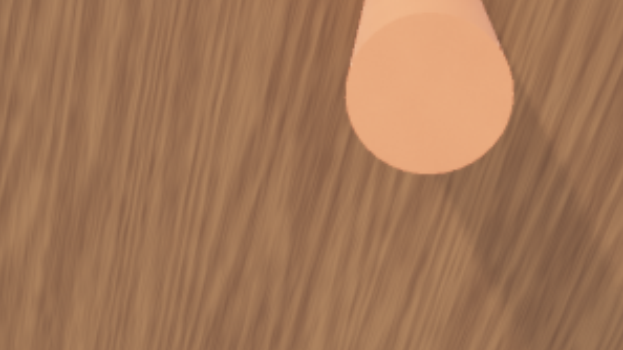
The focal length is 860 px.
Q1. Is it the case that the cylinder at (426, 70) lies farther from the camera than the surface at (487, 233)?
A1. no

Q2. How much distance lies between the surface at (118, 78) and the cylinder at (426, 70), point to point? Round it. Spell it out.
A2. thirteen centimetres

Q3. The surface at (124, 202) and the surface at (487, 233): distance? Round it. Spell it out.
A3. thirteen centimetres

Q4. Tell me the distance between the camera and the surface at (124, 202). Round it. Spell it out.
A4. thirty-one centimetres

